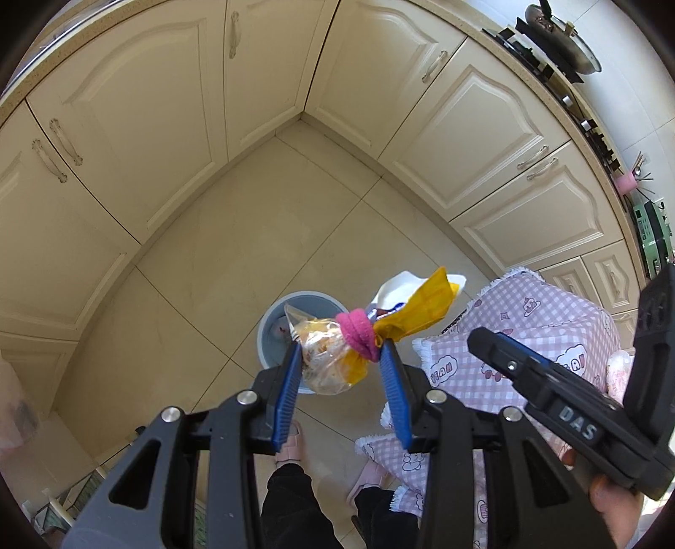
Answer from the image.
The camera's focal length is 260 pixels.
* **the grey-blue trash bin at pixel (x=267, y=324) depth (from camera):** 591 mm
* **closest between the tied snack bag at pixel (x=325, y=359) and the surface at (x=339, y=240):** the tied snack bag at pixel (x=325, y=359)
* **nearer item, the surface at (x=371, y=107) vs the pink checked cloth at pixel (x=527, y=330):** the pink checked cloth at pixel (x=527, y=330)
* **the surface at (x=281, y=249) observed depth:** 895 mm
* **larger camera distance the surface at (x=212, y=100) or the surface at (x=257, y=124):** the surface at (x=257, y=124)
